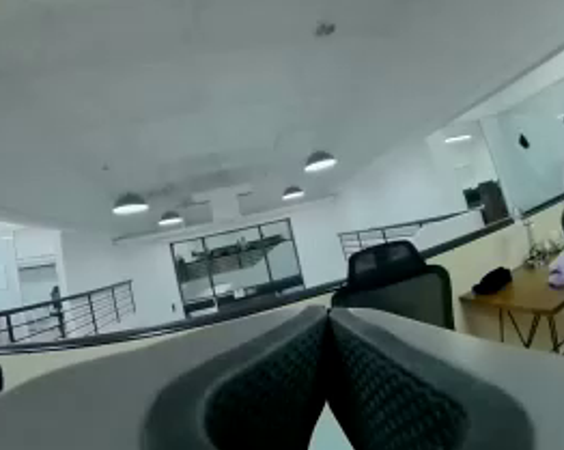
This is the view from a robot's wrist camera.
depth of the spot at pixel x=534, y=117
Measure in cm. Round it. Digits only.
410

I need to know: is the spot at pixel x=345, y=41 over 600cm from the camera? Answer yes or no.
no

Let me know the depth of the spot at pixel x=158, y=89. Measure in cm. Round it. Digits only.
401

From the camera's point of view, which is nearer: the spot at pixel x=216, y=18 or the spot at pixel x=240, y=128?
spot at pixel x=216, y=18

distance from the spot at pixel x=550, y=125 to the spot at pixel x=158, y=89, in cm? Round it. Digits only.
587

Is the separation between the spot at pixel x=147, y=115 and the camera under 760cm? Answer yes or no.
yes

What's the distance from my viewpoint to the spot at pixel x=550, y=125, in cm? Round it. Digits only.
389

